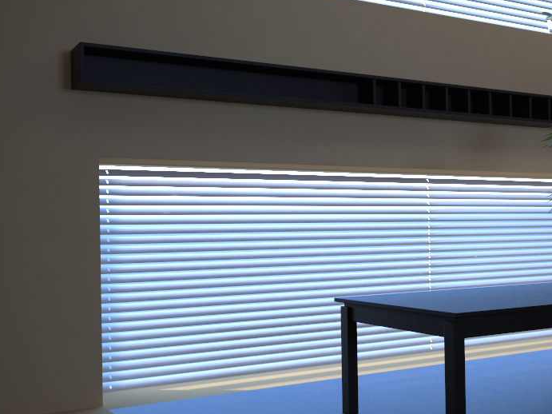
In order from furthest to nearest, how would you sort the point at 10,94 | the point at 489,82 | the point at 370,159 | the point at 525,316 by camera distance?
1. the point at 489,82
2. the point at 370,159
3. the point at 10,94
4. the point at 525,316

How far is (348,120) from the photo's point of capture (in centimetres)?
483

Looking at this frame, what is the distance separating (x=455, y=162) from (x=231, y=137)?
1858 mm

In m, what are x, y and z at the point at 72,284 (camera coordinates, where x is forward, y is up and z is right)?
(3.86, -0.42, -1.12)

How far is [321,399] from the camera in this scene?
402 centimetres

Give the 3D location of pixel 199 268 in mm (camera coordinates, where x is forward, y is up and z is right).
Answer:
(4611, -405, -502)

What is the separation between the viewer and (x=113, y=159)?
411cm

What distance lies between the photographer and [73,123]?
3898mm

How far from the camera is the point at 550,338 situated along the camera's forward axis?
20.1 feet

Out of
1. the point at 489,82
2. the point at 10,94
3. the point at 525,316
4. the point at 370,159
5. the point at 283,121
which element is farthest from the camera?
the point at 489,82

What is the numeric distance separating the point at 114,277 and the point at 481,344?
3.15 meters

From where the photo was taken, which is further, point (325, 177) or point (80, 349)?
point (325, 177)

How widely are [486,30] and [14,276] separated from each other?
3.89 meters

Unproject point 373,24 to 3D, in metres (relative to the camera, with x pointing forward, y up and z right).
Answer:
(4.97, 1.26, 0.67)

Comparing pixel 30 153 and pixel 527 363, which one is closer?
pixel 30 153

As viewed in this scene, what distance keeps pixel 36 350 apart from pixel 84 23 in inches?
71.4

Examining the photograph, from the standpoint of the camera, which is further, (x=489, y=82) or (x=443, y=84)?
(x=489, y=82)

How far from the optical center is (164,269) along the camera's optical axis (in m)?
4.49

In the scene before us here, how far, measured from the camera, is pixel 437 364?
16.4 feet

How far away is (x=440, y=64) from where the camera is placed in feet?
17.3

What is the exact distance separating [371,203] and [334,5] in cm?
147

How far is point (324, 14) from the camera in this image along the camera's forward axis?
477cm

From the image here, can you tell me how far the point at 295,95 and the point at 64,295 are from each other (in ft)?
6.29
